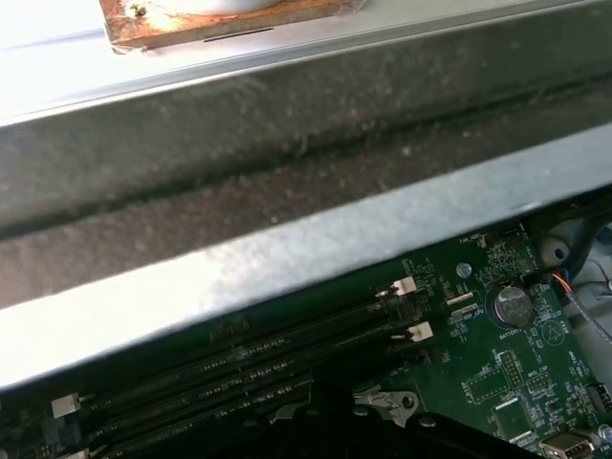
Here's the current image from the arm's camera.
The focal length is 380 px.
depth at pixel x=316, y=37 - 23.9 centimetres
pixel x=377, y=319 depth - 17.5 centimetres
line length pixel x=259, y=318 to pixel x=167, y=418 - 5.5 centimetres
